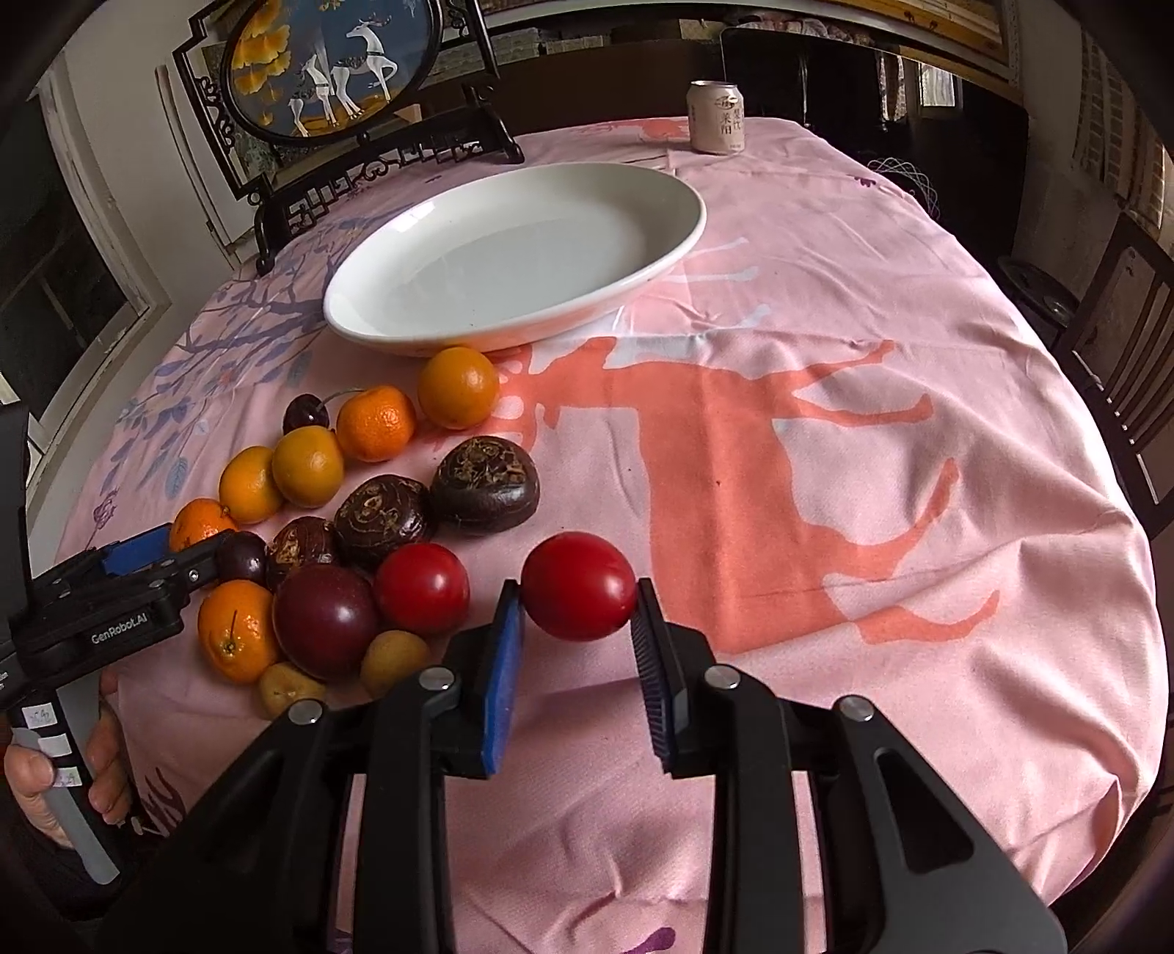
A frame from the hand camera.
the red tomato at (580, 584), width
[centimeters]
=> 2.9cm.
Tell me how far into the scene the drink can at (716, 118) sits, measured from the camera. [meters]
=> 0.362m.
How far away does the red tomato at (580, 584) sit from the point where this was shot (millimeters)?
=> 109mm.
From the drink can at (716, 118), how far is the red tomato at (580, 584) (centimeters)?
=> 51.4cm.
